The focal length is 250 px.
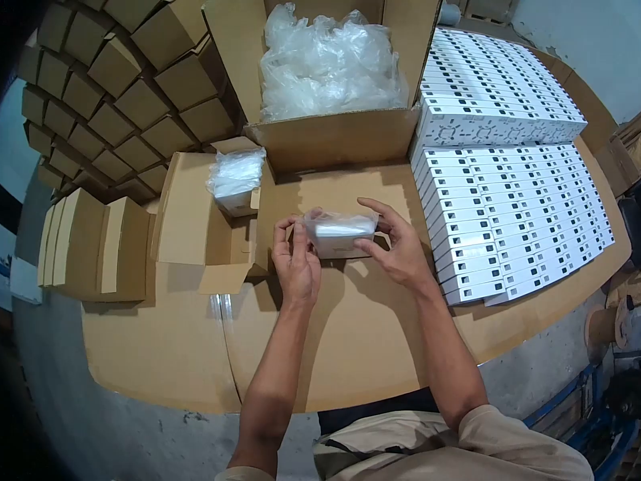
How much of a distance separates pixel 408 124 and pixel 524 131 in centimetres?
26.8

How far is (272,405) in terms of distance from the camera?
309 mm

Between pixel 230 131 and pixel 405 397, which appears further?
pixel 230 131

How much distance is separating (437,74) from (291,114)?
0.284 m

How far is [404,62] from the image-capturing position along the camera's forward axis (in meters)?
0.354

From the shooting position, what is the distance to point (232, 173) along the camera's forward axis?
390mm

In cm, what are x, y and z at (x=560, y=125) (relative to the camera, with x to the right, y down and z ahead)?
(54.0, -26.2, 31.1)

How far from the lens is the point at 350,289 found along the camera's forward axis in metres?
0.414

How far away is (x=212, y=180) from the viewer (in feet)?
1.255

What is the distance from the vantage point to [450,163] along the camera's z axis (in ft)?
1.245

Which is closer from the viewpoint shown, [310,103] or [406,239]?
[406,239]

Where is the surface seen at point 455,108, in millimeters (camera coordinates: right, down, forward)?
(215, -218, 317)

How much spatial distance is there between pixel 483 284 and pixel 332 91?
387mm

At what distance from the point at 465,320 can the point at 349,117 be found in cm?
40.4

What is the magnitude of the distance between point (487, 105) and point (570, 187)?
297 mm

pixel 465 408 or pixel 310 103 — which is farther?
pixel 310 103

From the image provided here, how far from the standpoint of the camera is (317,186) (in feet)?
1.564

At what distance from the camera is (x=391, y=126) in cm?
38.5

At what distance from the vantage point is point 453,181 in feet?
1.206

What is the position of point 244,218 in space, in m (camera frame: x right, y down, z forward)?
(-0.144, -0.039, 0.452)

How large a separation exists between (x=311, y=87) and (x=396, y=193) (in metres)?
0.263
